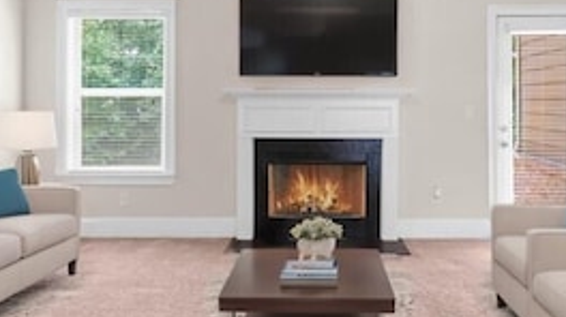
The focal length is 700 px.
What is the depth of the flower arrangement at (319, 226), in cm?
369.1
